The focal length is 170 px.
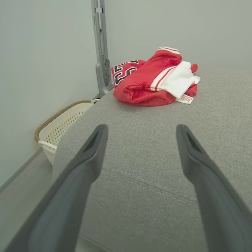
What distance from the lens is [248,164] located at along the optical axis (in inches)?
8.75

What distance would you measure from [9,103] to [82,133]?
0.324 m

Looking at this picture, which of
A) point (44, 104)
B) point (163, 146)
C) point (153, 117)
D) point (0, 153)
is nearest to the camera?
point (163, 146)

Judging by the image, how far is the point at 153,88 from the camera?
0.335m

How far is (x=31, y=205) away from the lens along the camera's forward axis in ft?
2.017

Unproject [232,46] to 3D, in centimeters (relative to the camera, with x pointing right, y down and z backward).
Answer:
(47.3, -35.4, -71.2)

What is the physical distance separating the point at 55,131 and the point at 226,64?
0.806 meters

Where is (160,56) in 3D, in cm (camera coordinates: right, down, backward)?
(8.4, -16.8, -40.4)

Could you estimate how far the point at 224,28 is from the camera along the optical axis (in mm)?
689

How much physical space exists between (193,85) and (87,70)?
613 mm

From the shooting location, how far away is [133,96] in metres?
0.318

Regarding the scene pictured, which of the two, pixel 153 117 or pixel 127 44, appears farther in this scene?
pixel 127 44

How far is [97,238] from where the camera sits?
1.056 feet

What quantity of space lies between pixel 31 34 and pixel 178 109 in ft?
1.610

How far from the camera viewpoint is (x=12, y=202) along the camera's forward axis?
552 mm

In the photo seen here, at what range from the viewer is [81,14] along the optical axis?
69.9 cm

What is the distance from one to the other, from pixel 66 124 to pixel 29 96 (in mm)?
199

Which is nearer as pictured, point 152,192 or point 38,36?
point 152,192

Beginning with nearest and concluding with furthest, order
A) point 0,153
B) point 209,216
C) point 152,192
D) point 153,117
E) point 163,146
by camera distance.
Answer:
1. point 209,216
2. point 152,192
3. point 163,146
4. point 153,117
5. point 0,153

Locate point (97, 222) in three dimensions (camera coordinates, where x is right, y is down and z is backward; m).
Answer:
(-0.048, 0.160, -0.290)

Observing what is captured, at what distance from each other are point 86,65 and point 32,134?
1.337 feet

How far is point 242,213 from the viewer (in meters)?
0.054

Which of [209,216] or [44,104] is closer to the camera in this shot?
[209,216]
